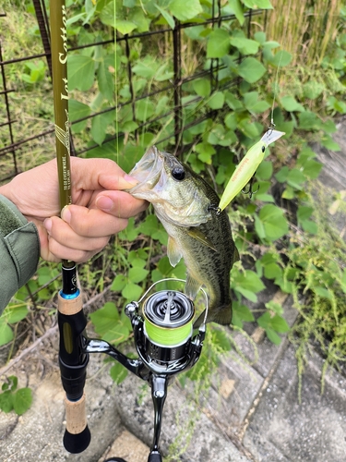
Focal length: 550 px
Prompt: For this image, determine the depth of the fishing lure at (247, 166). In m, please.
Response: 0.438

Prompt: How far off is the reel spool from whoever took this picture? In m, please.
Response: 0.489

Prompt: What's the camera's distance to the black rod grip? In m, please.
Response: 0.531

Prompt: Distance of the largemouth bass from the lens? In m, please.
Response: 0.529

